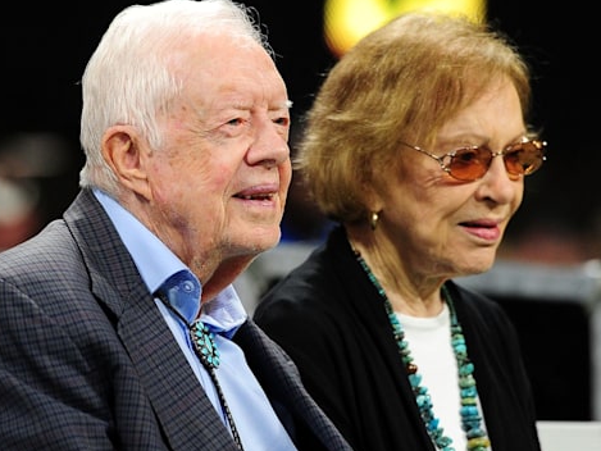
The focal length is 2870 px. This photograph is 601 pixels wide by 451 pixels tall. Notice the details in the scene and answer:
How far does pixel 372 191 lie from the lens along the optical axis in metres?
6.37

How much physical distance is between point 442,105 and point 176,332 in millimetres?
1662

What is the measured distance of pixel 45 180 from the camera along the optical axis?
15.7 m

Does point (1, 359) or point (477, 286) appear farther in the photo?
point (477, 286)

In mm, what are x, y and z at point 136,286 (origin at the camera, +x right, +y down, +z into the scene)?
(-259, 96, 4532)

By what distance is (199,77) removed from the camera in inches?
183

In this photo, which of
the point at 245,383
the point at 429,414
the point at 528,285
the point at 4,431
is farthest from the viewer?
the point at 528,285

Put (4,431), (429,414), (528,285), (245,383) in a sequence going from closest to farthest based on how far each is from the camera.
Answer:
(4,431) → (245,383) → (429,414) → (528,285)

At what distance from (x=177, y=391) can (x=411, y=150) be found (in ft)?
6.37

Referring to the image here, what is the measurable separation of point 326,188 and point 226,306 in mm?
1284

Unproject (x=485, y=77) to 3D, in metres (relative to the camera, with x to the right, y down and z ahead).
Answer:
(0.40, -0.32, 6.26)

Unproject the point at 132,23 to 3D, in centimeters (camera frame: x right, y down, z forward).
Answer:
(-27, -33, 469)

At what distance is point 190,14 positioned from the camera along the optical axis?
475 cm

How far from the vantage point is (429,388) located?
621cm

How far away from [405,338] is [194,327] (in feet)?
4.89

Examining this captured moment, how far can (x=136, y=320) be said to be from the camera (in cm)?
445

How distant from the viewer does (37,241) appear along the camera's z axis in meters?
4.53

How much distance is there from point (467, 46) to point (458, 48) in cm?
3

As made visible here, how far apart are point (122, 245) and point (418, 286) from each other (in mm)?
1868

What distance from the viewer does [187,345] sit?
4.73 m

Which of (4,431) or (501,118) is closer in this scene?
(4,431)

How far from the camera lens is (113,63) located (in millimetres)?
4627

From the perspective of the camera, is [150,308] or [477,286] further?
[477,286]
